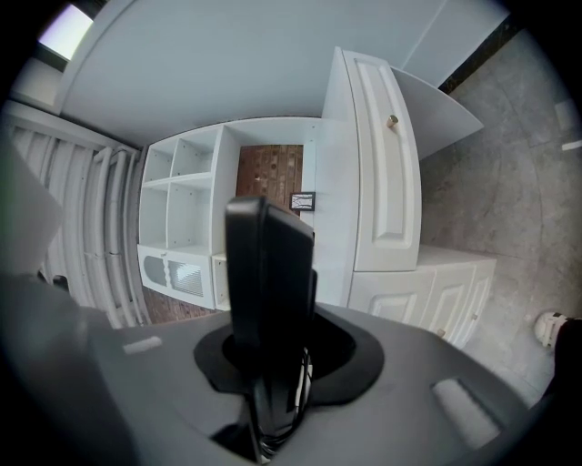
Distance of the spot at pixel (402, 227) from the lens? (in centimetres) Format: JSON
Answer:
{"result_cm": 21.9}
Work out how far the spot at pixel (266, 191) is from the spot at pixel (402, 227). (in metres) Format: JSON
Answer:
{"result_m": 0.809}
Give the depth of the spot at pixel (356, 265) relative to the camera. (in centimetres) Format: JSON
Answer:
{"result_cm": 22.9}
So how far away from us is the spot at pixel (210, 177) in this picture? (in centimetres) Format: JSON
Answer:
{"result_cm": 58.4}
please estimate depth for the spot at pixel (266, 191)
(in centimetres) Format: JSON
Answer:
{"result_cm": 88.4}
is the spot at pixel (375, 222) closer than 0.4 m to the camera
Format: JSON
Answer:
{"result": true}
